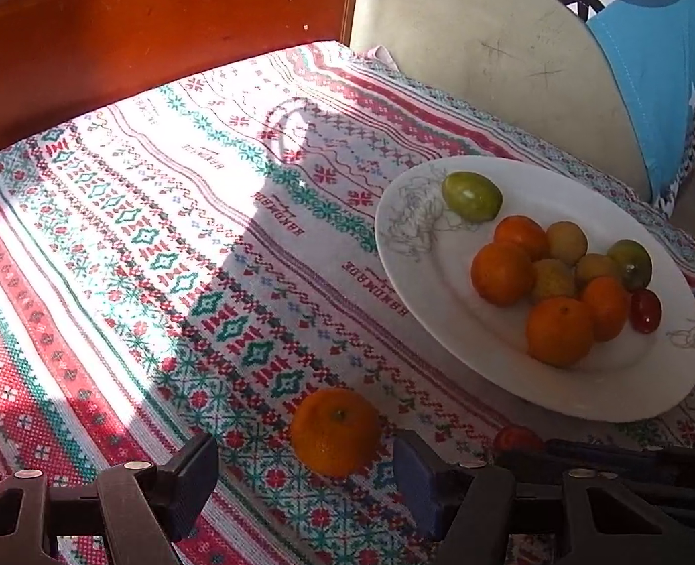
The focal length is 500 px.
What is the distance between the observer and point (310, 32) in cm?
41.7

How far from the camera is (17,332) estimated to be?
0.601 feet

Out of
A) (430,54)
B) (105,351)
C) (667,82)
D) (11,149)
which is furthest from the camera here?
(430,54)

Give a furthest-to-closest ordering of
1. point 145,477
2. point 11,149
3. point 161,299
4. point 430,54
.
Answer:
1. point 430,54
2. point 11,149
3. point 161,299
4. point 145,477

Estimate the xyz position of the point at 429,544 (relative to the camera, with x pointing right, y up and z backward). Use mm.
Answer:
(30, -89, -153)

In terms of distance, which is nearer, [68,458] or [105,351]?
[68,458]

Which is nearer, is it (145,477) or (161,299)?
(145,477)

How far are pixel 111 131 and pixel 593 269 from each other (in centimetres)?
30.2

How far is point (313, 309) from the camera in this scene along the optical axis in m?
0.223

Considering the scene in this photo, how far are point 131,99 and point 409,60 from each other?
0.256 metres

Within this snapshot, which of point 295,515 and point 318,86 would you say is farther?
point 318,86

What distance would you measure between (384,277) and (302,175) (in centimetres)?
8.9

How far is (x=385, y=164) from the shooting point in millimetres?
318

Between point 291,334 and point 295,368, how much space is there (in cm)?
1.7

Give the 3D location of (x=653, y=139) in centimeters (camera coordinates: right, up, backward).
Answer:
(23.3, 11.2, -31.8)

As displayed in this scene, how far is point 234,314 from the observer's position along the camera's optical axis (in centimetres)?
21.3

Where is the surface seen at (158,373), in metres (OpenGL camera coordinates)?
(-0.075, -0.036, -0.188)

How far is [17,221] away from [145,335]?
11.6cm

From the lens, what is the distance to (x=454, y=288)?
0.239 metres

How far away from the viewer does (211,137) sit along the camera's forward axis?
1.021 ft

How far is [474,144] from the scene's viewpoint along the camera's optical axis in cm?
34.9

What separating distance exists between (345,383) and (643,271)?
178mm

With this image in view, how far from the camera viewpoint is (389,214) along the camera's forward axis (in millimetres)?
260
